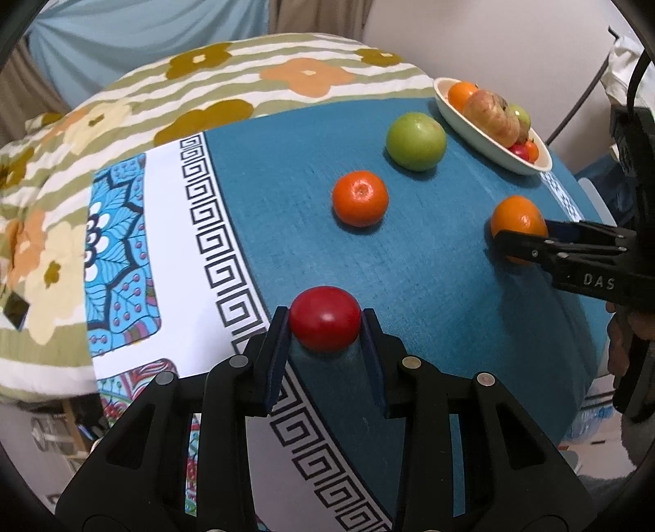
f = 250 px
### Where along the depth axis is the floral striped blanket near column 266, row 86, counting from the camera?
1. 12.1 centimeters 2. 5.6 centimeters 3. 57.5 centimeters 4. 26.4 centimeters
3

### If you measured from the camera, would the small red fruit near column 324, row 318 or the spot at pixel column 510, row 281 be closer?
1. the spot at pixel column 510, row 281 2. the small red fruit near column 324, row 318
2

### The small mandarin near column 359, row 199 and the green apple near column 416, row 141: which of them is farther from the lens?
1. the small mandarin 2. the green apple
2

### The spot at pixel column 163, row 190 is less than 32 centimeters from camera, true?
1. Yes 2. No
1

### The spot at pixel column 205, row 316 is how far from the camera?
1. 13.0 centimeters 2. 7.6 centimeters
1

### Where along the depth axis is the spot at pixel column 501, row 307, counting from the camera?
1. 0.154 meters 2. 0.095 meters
1

